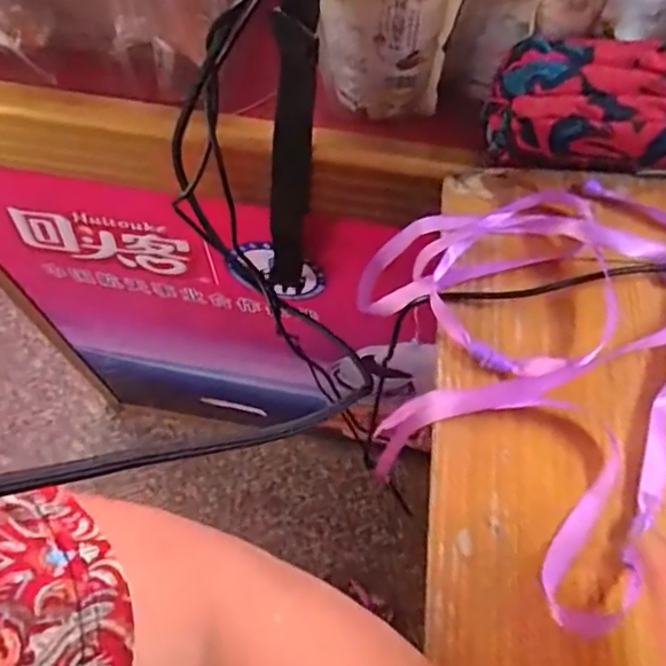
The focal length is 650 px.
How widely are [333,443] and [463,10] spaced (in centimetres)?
78.6

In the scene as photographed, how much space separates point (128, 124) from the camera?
0.411 meters

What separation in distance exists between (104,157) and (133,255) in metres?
0.168

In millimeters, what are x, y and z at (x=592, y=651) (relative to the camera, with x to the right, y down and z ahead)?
(99, 121, 254)

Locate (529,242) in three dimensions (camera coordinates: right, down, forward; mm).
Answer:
(102, -47, 335)

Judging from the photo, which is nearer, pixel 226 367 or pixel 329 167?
pixel 329 167

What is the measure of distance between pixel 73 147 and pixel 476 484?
33.4cm

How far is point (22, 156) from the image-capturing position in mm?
452

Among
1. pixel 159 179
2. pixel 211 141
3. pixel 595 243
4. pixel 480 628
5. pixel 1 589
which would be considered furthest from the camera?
pixel 159 179

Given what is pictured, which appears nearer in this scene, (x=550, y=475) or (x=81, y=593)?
(x=81, y=593)

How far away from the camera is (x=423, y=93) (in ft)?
1.325

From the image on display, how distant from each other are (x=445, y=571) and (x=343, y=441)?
0.780 metres

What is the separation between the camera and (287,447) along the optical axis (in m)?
1.052

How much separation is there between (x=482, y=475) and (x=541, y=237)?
12.8 centimetres

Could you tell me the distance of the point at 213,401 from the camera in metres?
0.952

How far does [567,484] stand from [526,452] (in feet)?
0.069

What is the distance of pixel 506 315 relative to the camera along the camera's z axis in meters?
0.319

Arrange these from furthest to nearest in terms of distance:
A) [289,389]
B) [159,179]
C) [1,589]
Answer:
[289,389], [159,179], [1,589]

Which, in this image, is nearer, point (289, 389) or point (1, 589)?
point (1, 589)

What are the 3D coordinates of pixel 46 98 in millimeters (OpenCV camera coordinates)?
(-182, -149, 411)

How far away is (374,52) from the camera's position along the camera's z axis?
1.235 ft

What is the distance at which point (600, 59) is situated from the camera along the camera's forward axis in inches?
12.22

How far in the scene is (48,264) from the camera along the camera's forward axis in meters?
0.645
